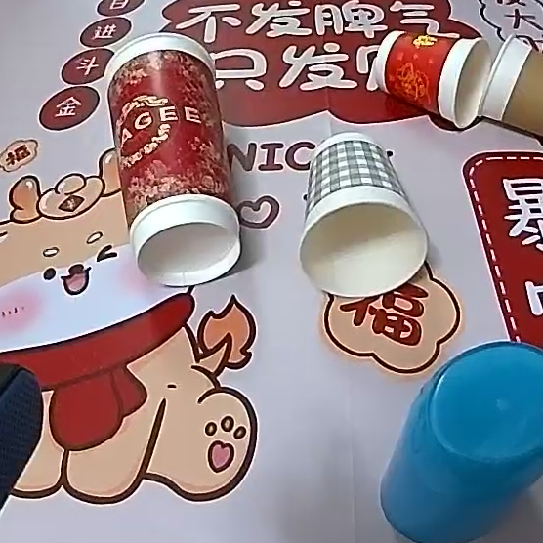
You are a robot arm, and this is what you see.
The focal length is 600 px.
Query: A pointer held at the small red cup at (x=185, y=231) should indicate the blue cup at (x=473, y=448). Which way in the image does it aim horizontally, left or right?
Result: Right
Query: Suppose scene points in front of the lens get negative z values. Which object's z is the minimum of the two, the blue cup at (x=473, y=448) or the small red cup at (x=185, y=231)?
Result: The small red cup
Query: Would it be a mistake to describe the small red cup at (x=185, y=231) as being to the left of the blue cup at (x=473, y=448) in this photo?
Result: No
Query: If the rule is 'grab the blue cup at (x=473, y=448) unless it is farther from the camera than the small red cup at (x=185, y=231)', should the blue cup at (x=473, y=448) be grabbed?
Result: Yes
